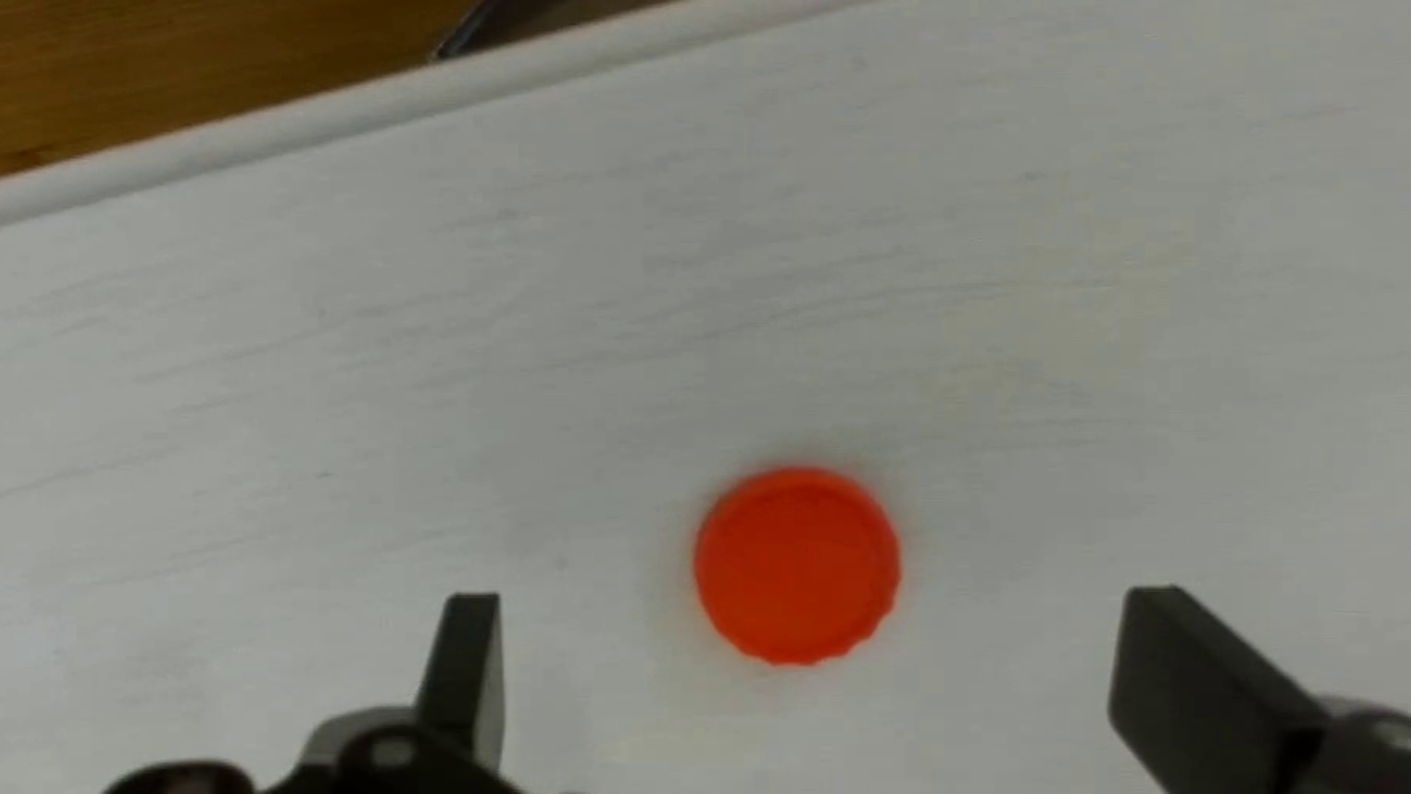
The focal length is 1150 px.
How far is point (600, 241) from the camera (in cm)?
17.2
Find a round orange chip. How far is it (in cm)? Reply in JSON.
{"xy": [799, 566], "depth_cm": 18.3}
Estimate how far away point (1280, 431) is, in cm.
17.8
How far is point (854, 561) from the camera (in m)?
0.182
